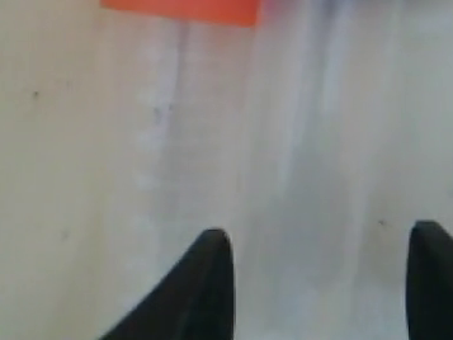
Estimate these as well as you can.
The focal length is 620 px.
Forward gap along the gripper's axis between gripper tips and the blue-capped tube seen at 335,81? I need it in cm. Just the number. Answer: 3.3
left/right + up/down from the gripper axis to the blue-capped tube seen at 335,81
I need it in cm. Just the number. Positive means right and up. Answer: [0.5, 2.7]
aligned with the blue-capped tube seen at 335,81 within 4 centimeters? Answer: yes
